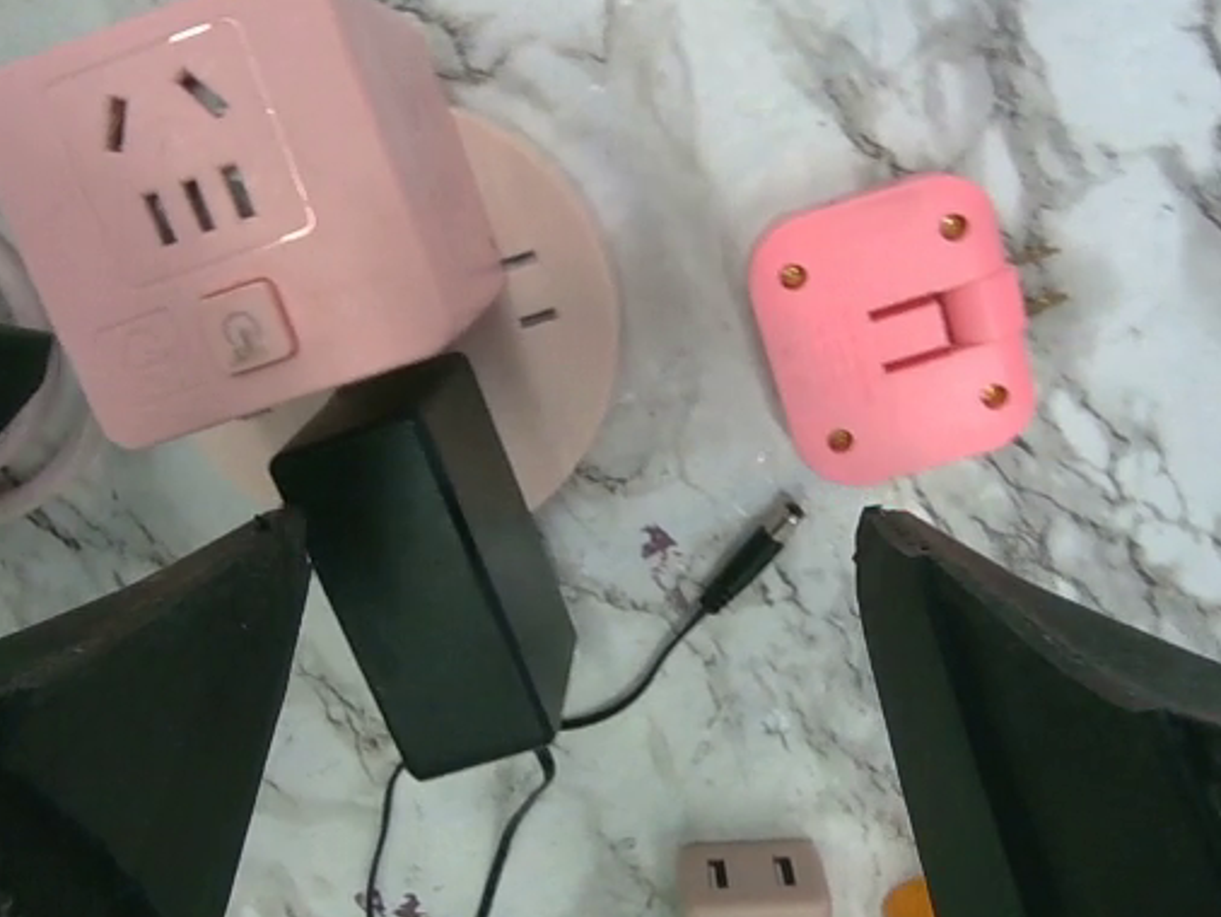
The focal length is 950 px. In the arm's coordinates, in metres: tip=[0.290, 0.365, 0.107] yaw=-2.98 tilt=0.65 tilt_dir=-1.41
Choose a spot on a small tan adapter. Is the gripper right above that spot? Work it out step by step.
Small tan adapter: pixel (756, 903)
Where the gripper would land: (600, 439)
Gap right in the picture ≈ 0.037 m
Gap up in the picture ≈ -0.129 m
Picture right, in the arm's axes = (cos(yaw), sin(yaw)) = (cos(-2.98), sin(-2.98)) = (-0.987, -0.161)
Picture up, in the arm's axes = (-sin(yaw), cos(yaw)) = (0.161, -0.987)
Move = gap right · picture right + gap up · picture up = 0.037 · (-0.987, -0.161) + (-0.129) · (0.161, -0.987) = (-0.057, 0.121) m
New position = tip + move = (0.290, 0.365) + (-0.057, 0.121) = (0.233, 0.486) m
Length of the move = √((-0.057)² + 0.121²) = 0.134 m
Lined up (within 0.02 m)? 0.134 ≥ 0.02, so no
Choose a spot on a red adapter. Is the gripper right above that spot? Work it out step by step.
Red adapter: pixel (889, 319)
Where the gripper would land: (600, 439)
Gap right in the picture ≈ 0.065 m
Gap up in the picture ≈ 0.024 m
Picture right, in the arm's axes = (cos(yaw), sin(yaw)) = (cos(-2.98), sin(-2.98)) = (-0.987, -0.161)
Picture up, in the arm's axes = (-sin(yaw), cos(yaw)) = (0.161, -0.987)
Move = gap right · picture right + gap up · picture up = 0.065 · (-0.987, -0.161) + 0.024 · (0.161, -0.987) = (-0.060, -0.034) m
New position = tip + move = (0.290, 0.365) + (-0.060, -0.034) = (0.230, 0.331) m
Length of the move = √((-0.060)² + (-0.034)²) = 0.069 m
Lined up (within 0.02 m)? 0.069 ≥ 0.02, so no
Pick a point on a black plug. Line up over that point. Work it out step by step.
Black plug: pixel (425, 561)
Where the gripper would land: (600, 439)
Gap right in the picture ≈ -0.030 m
Gap up in the picture ≈ -0.011 m
Picture right, in the arm's axes = (cos(yaw), sin(yaw)) = (cos(-2.98), sin(-2.98)) = (-0.987, -0.161)
Picture up, in the arm's axes = (-sin(yaw), cos(yaw)) = (0.161, -0.987)
Move = gap right · picture right + gap up · picture up = -0.030 · (-0.987, -0.161) + (-0.011) · (0.161, -0.987) = (0.028, 0.016) m
New position = tip + move = (0.290, 0.365) + (0.028, 0.016) = (0.318, 0.381) m
Length of the move = √(0.028² + 0.016²) = 0.032 m
Already lined up (within 0.02 m)? 0.032 ≥ 0.02, so no
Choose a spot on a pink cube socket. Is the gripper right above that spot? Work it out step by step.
Pink cube socket: pixel (223, 196)
Where the gripper would land: (600, 439)
Gap right in the picture ≈ -0.052 m
Gap up in the picture ≈ 0.053 m
Picture right, in the arm's axes = (cos(yaw), sin(yaw)) = (cos(-2.98), sin(-2.98)) = (-0.987, -0.161)
Picture up, in the arm's axes = (-sin(yaw), cos(yaw)) = (0.161, -0.987)
Move = gap right · picture right + gap up · picture up = -0.052 · (-0.987, -0.161) + 0.053 · (0.161, -0.987) = (0.060, -0.044) m
New position = tip + move = (0.290, 0.365) + (0.060, -0.044) = (0.350, 0.321) m
Length of the move = √(0.060² + (-0.044)²) = 0.074 m
Lined up (within 0.02 m)? 0.074 ≥ 0.02, so no
